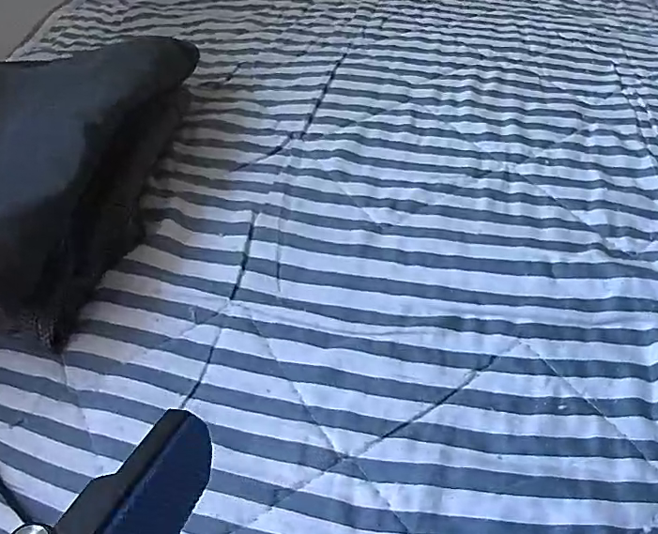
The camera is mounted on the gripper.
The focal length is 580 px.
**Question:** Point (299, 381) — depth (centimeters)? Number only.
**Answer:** 28.8

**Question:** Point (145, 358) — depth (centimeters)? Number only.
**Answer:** 30.6

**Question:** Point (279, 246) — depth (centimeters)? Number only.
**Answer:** 35.4

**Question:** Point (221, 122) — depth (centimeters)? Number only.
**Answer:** 46.3

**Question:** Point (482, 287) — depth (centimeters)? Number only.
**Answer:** 31.6

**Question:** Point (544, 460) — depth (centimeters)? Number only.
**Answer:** 24.2

